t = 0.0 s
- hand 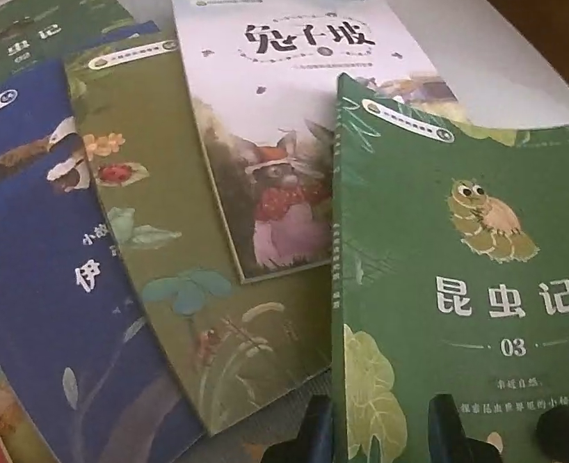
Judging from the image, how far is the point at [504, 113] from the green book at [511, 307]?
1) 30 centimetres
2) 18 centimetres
2
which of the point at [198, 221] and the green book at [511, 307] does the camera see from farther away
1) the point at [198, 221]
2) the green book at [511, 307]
1
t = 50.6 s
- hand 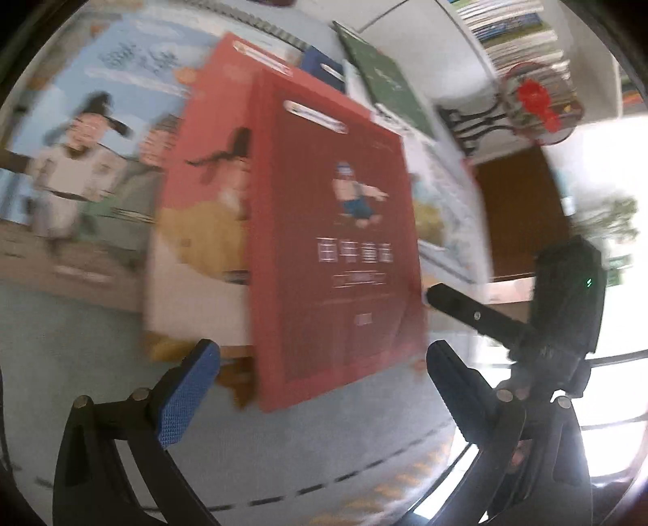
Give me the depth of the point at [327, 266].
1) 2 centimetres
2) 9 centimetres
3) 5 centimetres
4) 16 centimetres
4
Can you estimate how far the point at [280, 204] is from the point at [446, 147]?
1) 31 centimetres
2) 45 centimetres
2
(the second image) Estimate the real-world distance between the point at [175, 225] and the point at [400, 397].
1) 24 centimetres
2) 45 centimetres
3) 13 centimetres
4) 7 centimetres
1
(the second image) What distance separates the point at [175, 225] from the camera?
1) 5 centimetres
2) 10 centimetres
2
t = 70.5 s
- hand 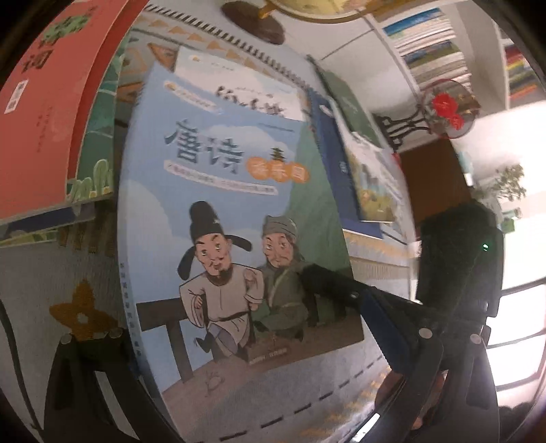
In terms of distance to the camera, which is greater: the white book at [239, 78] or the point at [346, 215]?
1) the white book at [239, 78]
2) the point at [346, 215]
2
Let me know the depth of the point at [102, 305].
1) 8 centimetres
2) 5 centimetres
1
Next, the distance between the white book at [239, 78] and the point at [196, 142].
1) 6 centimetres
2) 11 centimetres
2
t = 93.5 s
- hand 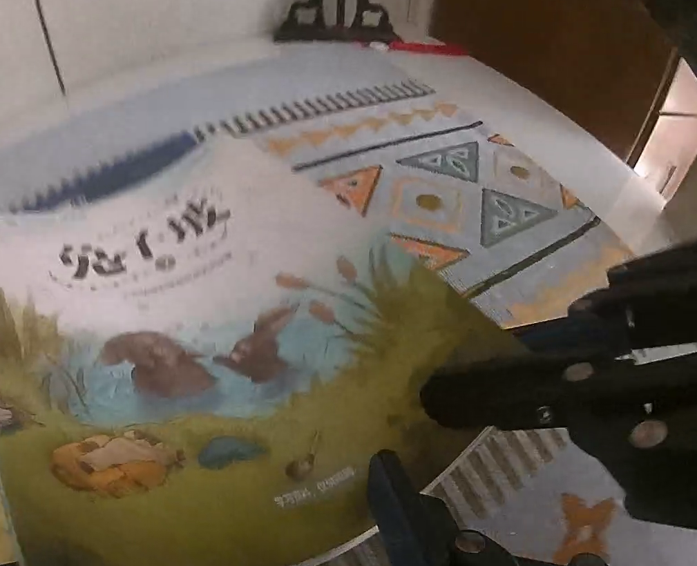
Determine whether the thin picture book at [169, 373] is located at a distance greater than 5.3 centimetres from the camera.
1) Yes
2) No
1
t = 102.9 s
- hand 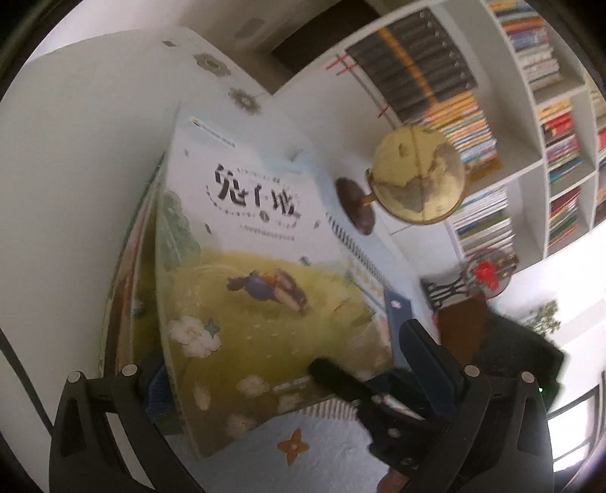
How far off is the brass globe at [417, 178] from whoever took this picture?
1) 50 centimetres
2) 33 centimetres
2
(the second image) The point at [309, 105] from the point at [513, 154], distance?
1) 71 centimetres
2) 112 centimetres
1
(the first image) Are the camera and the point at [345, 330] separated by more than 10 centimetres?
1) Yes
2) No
1
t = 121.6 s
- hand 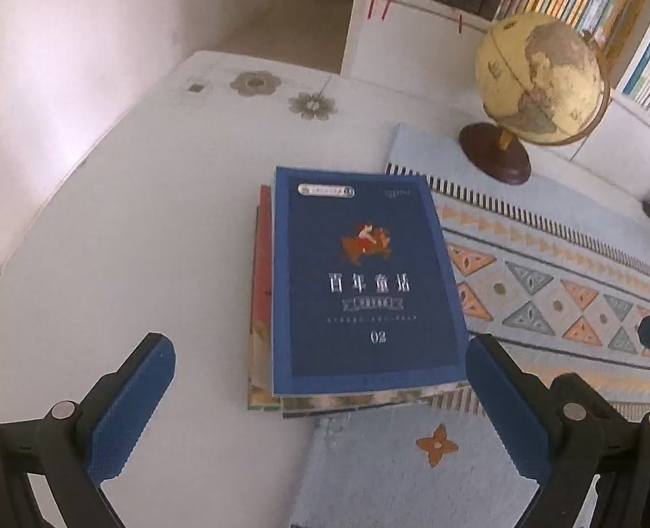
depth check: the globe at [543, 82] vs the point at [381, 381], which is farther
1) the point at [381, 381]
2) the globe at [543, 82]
2
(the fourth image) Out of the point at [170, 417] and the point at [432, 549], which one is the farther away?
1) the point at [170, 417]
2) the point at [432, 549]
1
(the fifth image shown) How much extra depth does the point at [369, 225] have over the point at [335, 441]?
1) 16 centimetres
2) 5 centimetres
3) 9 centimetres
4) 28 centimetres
4
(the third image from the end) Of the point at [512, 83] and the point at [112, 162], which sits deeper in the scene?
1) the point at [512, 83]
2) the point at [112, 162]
1
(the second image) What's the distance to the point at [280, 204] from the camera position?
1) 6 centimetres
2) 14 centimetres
2
